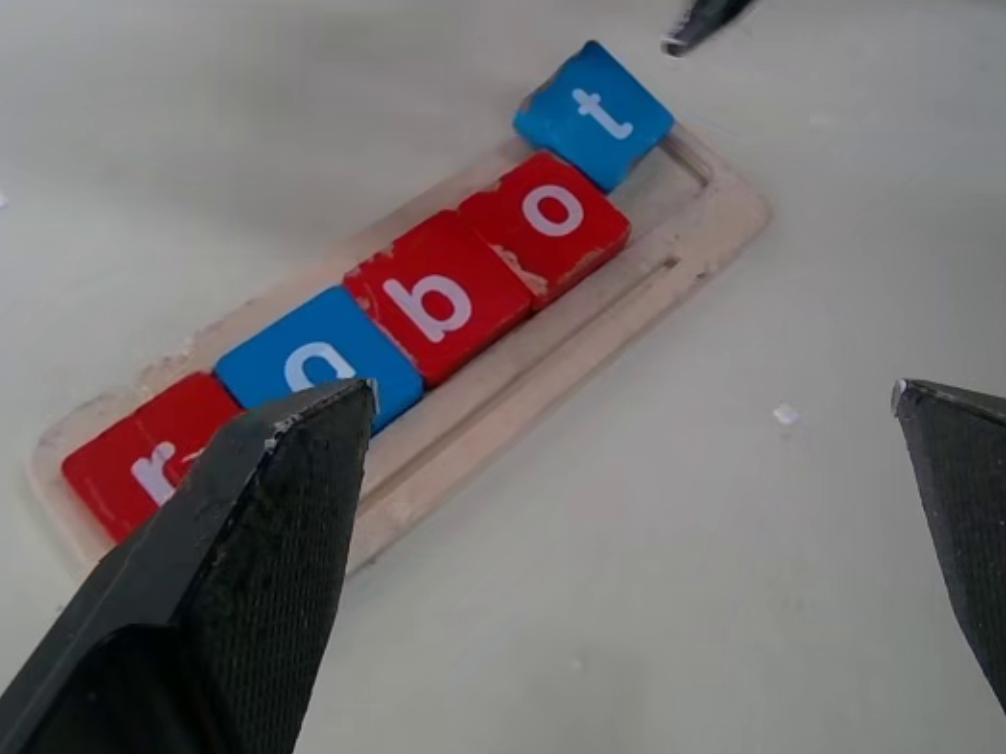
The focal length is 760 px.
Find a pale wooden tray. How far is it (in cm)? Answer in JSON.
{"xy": [694, 213], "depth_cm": 19.9}
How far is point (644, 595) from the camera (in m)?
0.155
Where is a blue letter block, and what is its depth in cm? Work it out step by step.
Pixel: (592, 116)
Endpoints: (551, 81), (635, 162)
Apparent size = sqrt((635 - 551)^2 + (162 - 81)^2) = 117 px
True size ≈ 3.0 cm
Depth = focal length * true size / apparent size = 760 * 3.0 / 117 = 19.5 cm
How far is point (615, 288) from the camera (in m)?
0.184
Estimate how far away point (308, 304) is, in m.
0.161
